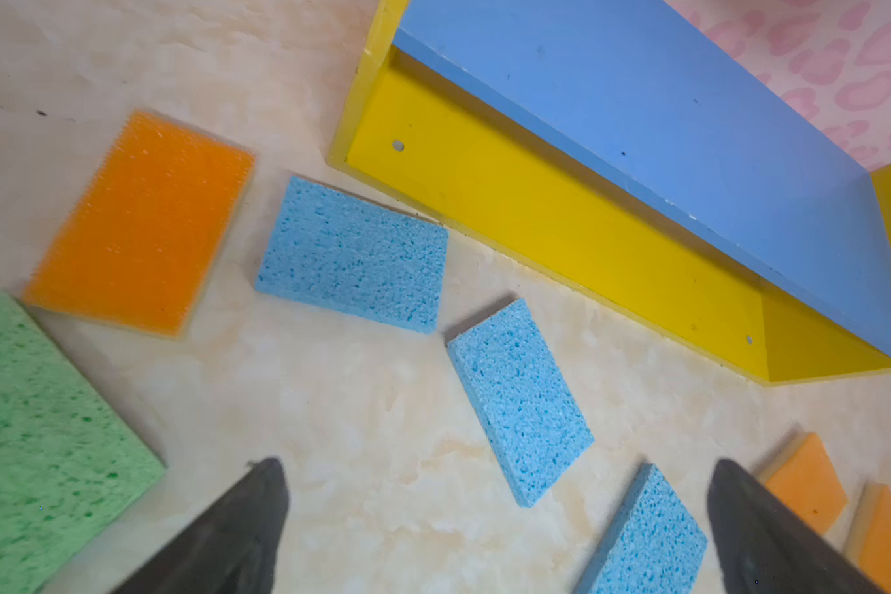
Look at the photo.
[request] With scissors working up from the picture's bottom, which of the orange sponge at <124, 267> or the green sponge at <15, 464> do they reach first?
(A) the green sponge (B) the orange sponge
[reply] A
[request] If the wrist rolled 180 degrees so the camera is upside down, would the orange sponge at <124, 267> show up to the right or left of the light blue sponge at <638, 578>?
(A) right (B) left
[reply] A
[request] If this scene were split into depth-ordered layers for compositing, would the layer for the light blue sponge at <638, 578> sit above the layer for the green sponge at <15, 464>?
(A) no (B) yes
[reply] A
[request] Looking at this photo, which side of the green sponge at <15, 464> holds the light blue sponge at <638, 578>, right or left?
(A) right (B) left
[reply] A
[request] After mirroring the image top-to-bottom, which would appear higher, the orange sponge at <124, 267> or the light blue sponge at <638, 578>?
(A) the light blue sponge (B) the orange sponge
[reply] A
